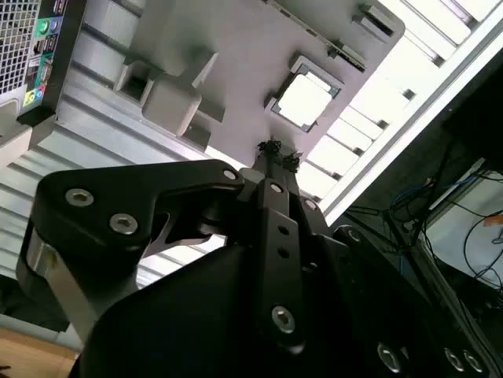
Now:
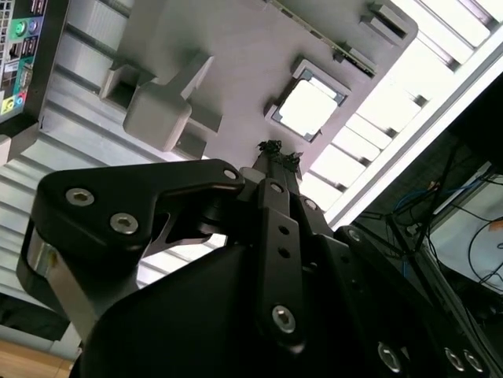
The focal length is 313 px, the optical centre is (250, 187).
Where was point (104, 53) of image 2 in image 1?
[117, 50]
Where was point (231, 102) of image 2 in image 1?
[234, 95]
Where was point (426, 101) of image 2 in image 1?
[414, 94]
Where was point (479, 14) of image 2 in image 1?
[460, 14]
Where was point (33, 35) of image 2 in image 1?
[53, 33]
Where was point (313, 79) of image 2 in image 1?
[309, 73]
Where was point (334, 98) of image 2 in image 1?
[328, 91]
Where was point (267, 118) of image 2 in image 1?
[267, 110]
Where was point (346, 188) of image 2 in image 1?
[340, 176]
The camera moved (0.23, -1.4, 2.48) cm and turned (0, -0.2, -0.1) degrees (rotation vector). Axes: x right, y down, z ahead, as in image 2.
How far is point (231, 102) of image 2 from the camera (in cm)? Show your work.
In image 1: (234, 95)
Lens distortion: small
Corrected for the turn = (234, 95) rotated by (0, 0.2, 0.1) degrees = (235, 95)
Disparity in y = 95 - 102 = -7 px, too small to triangulate
Estimated depth: about 30.1 cm
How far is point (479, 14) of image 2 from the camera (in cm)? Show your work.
In image 1: (460, 14)
Lens distortion: small
Corrected for the turn = (460, 14) rotated by (0, 0.2, 0.1) degrees = (462, 14)
Disparity in x = 462 - 479 = -17 px
Pixels from centre = 462 - 250 = 212 px
Depth = (focal length * move right - pixels from centre * move ahead) / disparity = (313 * 0.23 - 212 * 2.48) / (-17) = (71.99 - 525.76) / (-17) = -453.77 / (-17) = 26.7 cm
